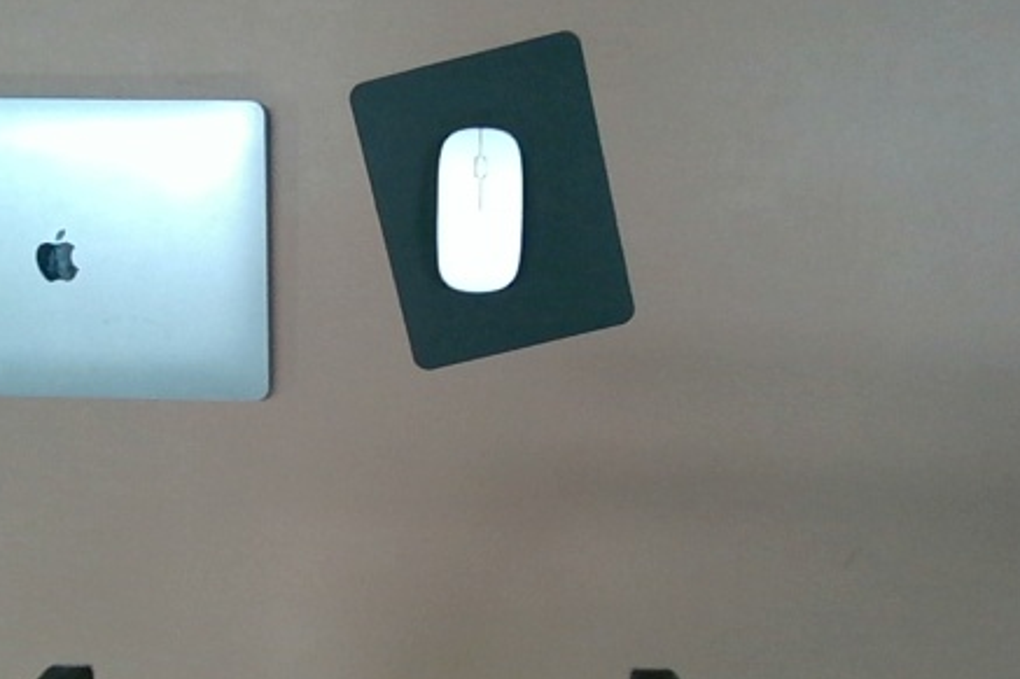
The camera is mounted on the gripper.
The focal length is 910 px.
1. Which would more easily pass through a narrow gap, the silver laptop or the white mouse?
The white mouse.
2. Looking from the camera, should the label 'the silver laptop is on the right of the white mouse' be rejected?
Yes.
3. Would it be a mistake to describe the white mouse as being to the left of the silver laptop in this photo?
Yes.
4. Suppose a drawer is sized exactly for the white mouse. Could the silver laptop go in it?
No.
